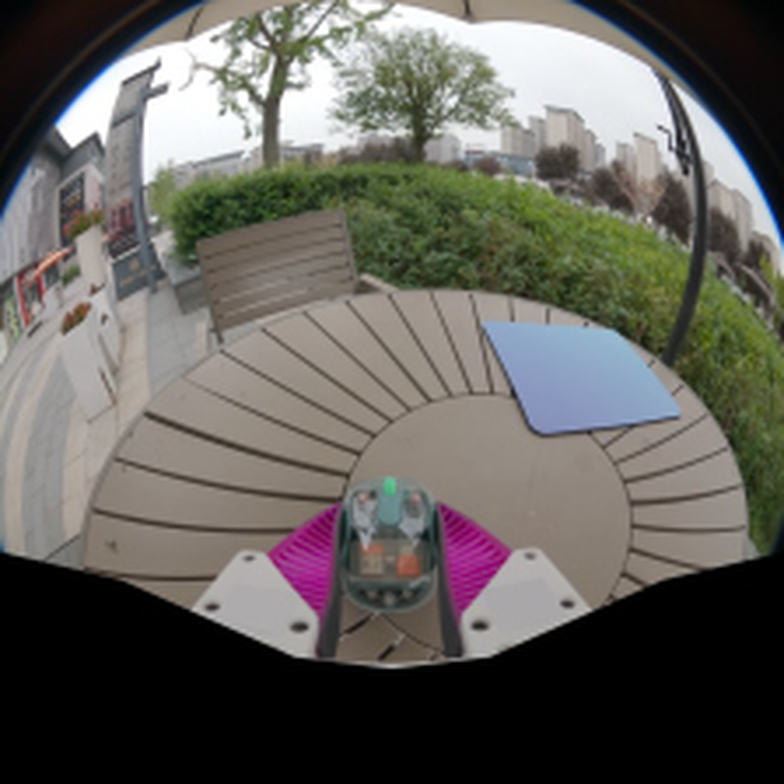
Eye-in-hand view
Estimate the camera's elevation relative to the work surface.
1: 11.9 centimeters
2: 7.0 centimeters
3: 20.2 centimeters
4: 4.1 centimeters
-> 3
